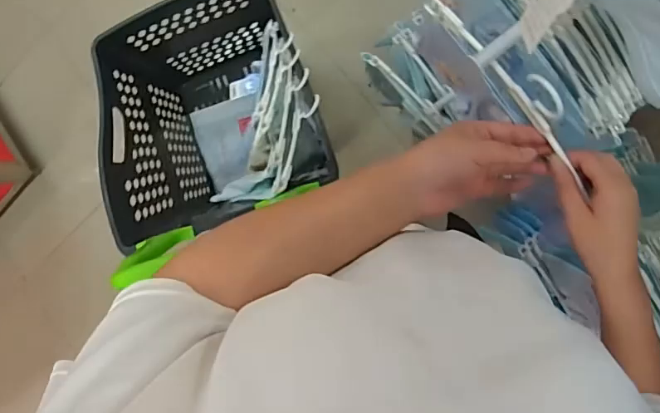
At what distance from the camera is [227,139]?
1392 mm

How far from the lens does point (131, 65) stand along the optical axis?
3.410 ft

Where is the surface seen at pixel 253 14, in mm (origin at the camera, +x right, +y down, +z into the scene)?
(-167, -446, 1112)

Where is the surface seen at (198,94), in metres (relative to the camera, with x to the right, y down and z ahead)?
(-0.360, -0.316, 1.366)

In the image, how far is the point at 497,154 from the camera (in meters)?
0.399

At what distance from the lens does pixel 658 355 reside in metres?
0.367

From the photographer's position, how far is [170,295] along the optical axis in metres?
0.326

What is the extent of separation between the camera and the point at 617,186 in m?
0.387

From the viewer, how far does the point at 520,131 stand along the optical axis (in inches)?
17.14

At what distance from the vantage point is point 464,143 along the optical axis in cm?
40.8

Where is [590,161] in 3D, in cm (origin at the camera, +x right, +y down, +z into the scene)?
(22.4, -4.1, 39.7)

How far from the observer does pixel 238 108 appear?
141.5 centimetres

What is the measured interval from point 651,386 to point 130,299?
431 mm
